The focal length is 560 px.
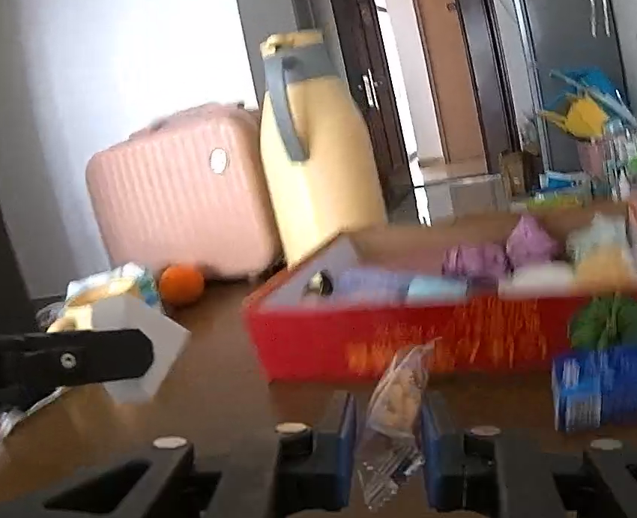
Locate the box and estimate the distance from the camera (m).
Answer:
(460, 341), 0.378 m

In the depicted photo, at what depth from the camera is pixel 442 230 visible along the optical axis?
1.919 feet

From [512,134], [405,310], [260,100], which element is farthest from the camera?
[512,134]

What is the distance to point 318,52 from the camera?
0.644 m

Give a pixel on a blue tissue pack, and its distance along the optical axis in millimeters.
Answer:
[611, 389], 287 millimeters

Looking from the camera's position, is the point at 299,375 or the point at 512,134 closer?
the point at 299,375

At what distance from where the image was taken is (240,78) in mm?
2909

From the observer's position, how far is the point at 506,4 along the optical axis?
408.3cm

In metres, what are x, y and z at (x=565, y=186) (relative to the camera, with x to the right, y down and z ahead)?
(1.323, -0.402, 2.791)

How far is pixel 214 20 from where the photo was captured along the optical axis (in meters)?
2.848

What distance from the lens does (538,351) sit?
0.356m

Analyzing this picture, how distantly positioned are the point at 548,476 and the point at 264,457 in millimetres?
45

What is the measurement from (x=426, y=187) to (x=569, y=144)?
2.014m

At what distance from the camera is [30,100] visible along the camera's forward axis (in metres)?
3.519

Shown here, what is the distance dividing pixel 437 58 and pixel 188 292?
4.653 meters

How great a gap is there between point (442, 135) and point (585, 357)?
16.180 feet

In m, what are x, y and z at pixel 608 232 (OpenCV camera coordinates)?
(0.266, -0.026, 0.466)

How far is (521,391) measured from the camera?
355 mm

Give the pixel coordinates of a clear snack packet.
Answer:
(395, 413)

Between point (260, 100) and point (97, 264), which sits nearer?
point (260, 100)
